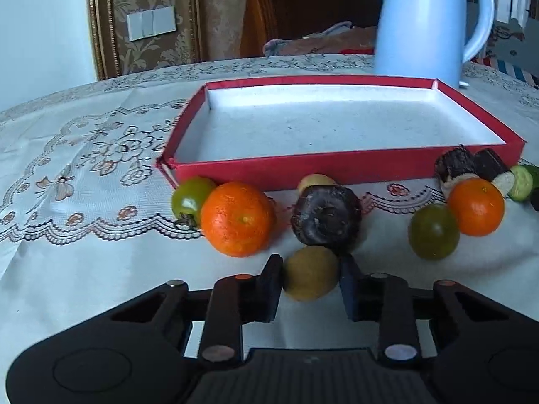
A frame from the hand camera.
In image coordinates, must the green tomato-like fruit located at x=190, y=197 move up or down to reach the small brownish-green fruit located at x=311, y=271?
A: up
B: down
B

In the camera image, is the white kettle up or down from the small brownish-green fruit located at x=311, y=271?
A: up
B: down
A

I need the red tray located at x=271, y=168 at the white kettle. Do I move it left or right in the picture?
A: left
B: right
B

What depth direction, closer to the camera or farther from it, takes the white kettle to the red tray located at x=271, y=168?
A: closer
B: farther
A

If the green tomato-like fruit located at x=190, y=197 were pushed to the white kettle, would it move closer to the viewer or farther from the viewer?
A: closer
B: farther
B

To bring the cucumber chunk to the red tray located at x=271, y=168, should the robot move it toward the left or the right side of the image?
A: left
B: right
A

